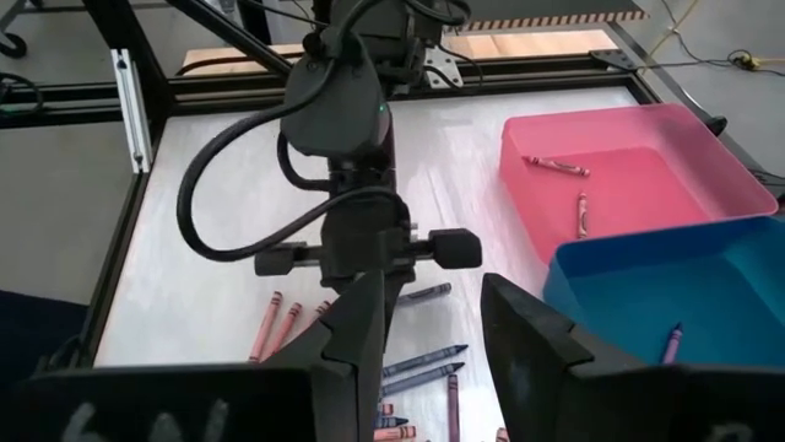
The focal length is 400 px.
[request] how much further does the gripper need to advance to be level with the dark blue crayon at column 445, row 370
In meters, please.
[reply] Approx. 0.194 meters
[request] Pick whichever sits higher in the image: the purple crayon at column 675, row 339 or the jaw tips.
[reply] The jaw tips
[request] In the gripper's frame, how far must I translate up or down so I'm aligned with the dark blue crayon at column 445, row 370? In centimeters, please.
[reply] Down 19.7 centimeters
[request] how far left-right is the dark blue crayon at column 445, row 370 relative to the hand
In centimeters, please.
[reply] Right 3.4 centimeters
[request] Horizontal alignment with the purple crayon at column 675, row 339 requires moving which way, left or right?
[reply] Right
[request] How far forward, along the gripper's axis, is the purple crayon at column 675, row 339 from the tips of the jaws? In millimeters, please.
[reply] Approx. 226 millimeters
